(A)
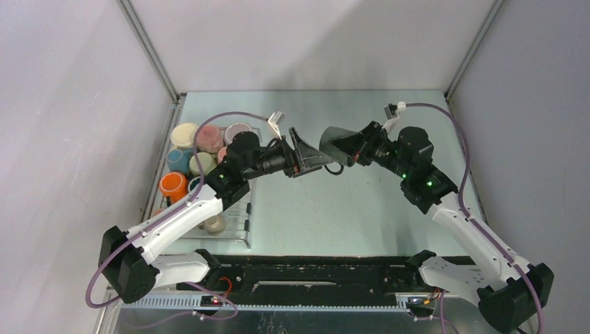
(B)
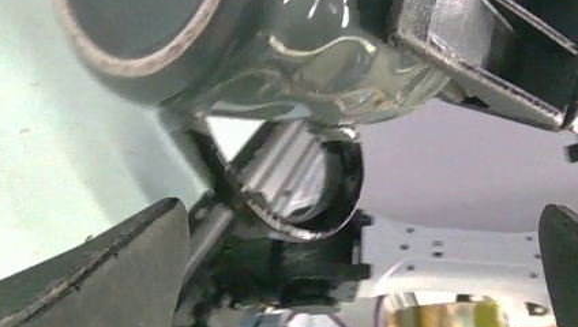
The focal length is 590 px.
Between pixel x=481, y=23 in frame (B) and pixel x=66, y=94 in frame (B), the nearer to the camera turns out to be pixel x=481, y=23 in frame (B).
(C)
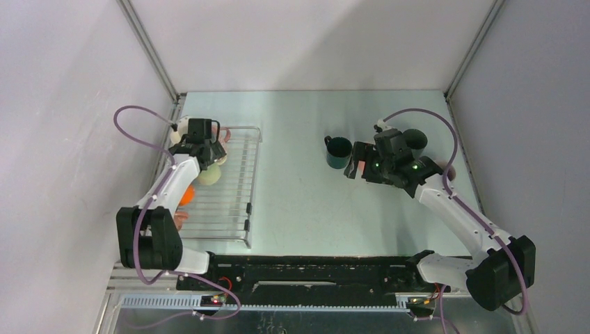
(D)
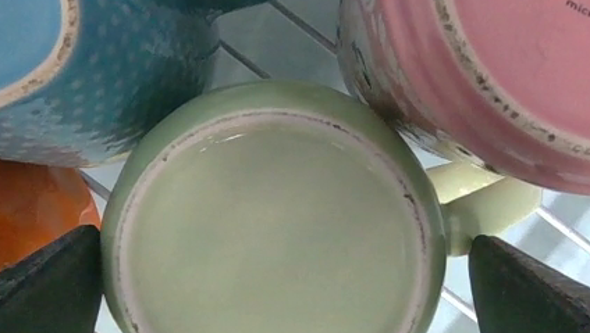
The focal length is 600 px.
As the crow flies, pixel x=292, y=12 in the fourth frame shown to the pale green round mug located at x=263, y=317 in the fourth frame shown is 16.1 cm.
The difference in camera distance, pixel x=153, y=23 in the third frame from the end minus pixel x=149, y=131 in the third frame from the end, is -41.7 cm.
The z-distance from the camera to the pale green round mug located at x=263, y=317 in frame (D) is 13.0 cm.
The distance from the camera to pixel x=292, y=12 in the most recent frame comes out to 25.7 cm.
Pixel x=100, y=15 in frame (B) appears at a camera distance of 13.6 cm.
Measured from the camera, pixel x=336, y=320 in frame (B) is 75.7 cm away.
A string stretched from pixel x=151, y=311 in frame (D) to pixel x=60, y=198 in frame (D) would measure 8.1 cm.
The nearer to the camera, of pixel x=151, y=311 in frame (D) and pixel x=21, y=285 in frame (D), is pixel x=21, y=285 in frame (D).
